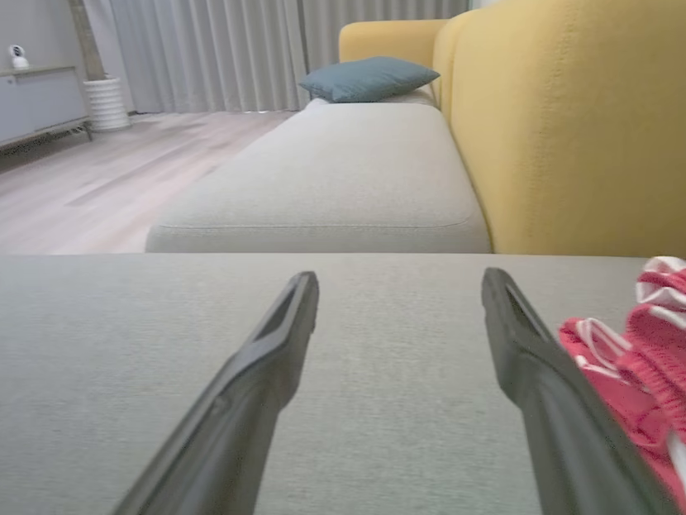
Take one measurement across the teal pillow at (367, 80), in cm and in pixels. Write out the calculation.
Physical size ≈ 53.9 cm
Opposite edges: (308, 91), (432, 69)
Size in the image = √((432 − 308)² + (91 − 69)²) = 126 px
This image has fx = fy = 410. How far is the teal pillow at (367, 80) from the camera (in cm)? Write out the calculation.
Depth = focal length × physical size ÷ size in the image = 410 × 53.9 ÷ 126 = 175.4 cm
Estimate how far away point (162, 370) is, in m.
0.279
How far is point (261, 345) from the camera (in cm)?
8.6
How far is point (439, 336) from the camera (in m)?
0.307
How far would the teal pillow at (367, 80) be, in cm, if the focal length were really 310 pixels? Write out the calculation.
Depth = focal length × physical size ÷ size in the image = 310 × 53.9 ÷ 126 = 132.6 cm
